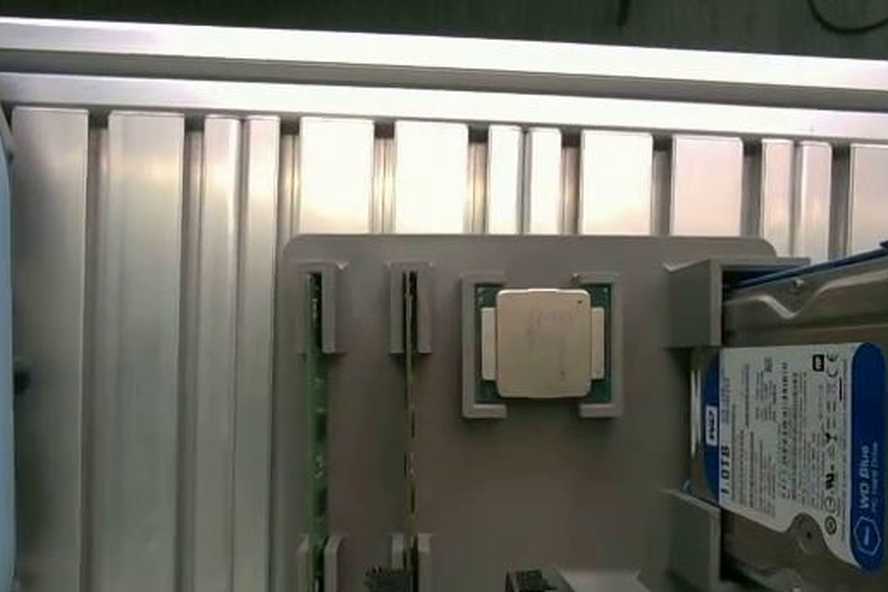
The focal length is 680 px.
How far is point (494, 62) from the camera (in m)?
0.286
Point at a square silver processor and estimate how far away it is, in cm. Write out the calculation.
Location: (544, 326)
Opposite edges: (544, 289), (544, 398)
Size in the image = 398 - 289 = 109 px
Real size ~ 4.3 cm
Depth = focal length * real size / size in the image = 680 * 4.3 / 109 = 26.8 cm
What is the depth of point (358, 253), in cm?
28.0
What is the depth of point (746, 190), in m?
0.297
